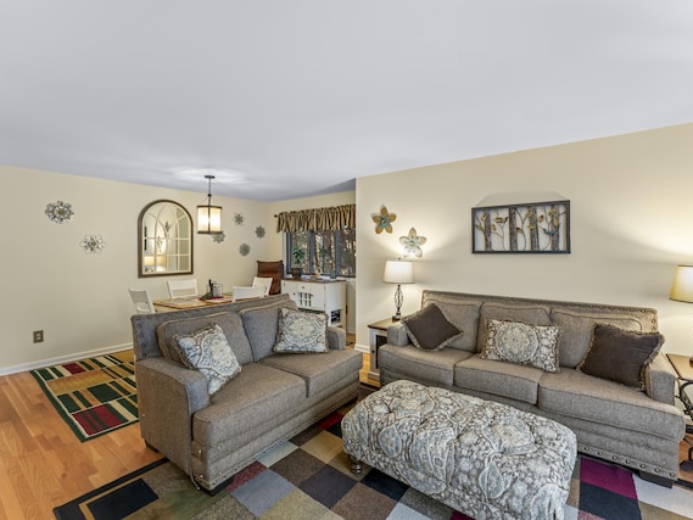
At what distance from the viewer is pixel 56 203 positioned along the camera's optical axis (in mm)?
4149

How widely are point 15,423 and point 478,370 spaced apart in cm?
370

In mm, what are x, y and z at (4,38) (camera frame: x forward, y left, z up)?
(1603, 1578, 1024)

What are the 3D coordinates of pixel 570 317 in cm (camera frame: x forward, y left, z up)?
(273, -188, -48)

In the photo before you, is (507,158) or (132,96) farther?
(507,158)

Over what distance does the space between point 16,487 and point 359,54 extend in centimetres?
313

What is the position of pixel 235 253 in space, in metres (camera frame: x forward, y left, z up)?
(5.97, 1.94, 0.11)

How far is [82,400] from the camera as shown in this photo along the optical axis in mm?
3173

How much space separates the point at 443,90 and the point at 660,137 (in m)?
1.96

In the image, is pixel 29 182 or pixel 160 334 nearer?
pixel 160 334

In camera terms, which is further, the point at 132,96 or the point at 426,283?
the point at 426,283

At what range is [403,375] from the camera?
9.79 feet

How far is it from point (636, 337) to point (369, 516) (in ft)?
7.00

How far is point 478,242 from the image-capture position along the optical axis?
3463mm

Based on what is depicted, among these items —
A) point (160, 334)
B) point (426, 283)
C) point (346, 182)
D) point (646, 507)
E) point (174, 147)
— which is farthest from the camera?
point (346, 182)

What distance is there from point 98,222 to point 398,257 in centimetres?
392

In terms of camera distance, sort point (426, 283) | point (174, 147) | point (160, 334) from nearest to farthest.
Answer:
point (160, 334)
point (174, 147)
point (426, 283)

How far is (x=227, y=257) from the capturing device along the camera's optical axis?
5.84m

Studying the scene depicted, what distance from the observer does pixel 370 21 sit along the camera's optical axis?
1.44 m

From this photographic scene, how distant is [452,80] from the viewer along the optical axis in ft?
6.31

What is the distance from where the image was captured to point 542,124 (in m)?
2.54

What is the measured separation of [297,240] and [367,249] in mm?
2230

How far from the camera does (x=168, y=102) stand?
2.23 meters
